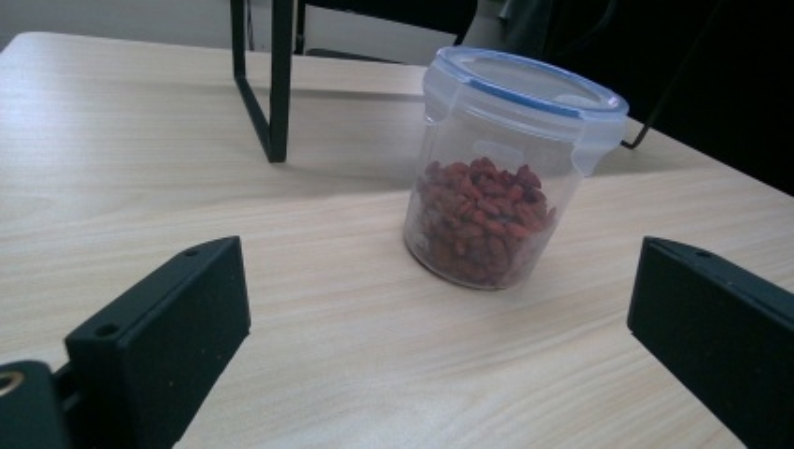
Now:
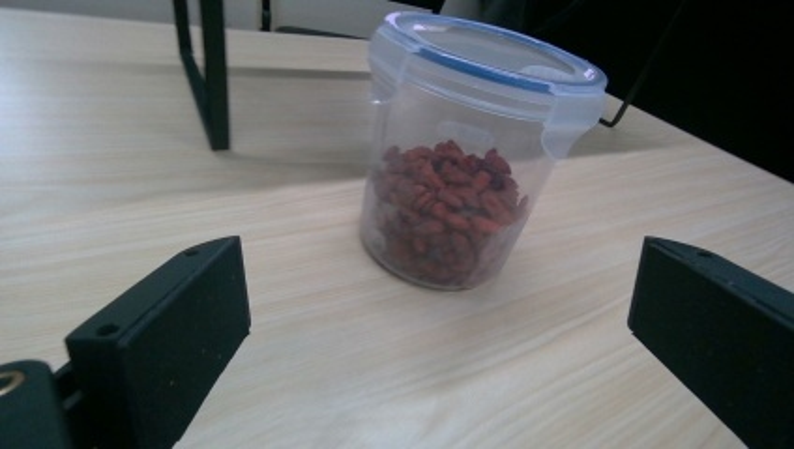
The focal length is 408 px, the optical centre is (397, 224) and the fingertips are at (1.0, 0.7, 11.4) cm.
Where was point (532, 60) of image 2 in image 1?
[563, 89]
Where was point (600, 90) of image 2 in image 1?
[623, 116]
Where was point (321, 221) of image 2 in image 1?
[369, 226]
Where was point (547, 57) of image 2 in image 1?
[576, 86]
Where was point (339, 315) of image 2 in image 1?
[388, 306]
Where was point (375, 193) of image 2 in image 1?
[421, 201]
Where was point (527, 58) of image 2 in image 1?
[559, 88]
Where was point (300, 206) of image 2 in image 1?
[350, 213]
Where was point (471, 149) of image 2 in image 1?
[503, 166]
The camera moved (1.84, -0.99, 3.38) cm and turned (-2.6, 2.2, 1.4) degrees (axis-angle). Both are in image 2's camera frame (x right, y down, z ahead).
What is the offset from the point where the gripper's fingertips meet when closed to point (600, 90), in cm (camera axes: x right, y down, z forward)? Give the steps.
Same point in image 1: (623, 116)
Lens distortion: small
With the camera's turn undone = (623, 116) rotated by (2.6, -2.2, -1.4) degrees = (603, 93)
Shift in x = 603 - 600 = 3 px, too small to triangulate
Depth: about 21.1 cm
Right of the camera = (x - centre x) * depth / focal length = (600 - 397) * 21.1 / 408 = 10.5 cm
Down from the camera = (y - centre y) * depth / focal length = (90 - 224) * 21.1 / 408 = -6.9 cm
Offset = (right, down, depth) - fingertips = (10.5, -6.9, 21.1) - (1.0, 0.7, 11.4) = (9.5, -7.6, 9.7) cm
Between the fingers? no
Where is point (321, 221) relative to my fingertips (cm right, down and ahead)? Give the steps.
Same point in image 1: (369, 226)
Lens distortion: small
With the camera's turn undone = (369, 226) rotated by (2.6, -2.2, -1.4) degrees = (353, 208)
Shift in x = 353 - 321 = 32 px
Pixels from centre = 353 - 397 = -44 px
Depth = (focal length * move right - pixels from centre * move ahead) / shift = (408 * 1.84 - (-44) * 3.38) / 32 = (750.72 - (-148.72)) / 32 = 899.44 / 32 = 28.1 cm
Right of the camera = (x - centre x) * depth / focal length = (321 - 397) * 28.1 / 408 = -5.2 cm
Down from the camera = (y - centre y) * depth / focal length = (221 - 224) * 28.1 / 408 = -0.2 cm
Offset = (right, down, depth) - fingertips = (-5.2, -0.2, 28.1) - (1.0, 0.7, 11.4) = (-6.2, -0.9, 16.7) cm
Between the fingers? no
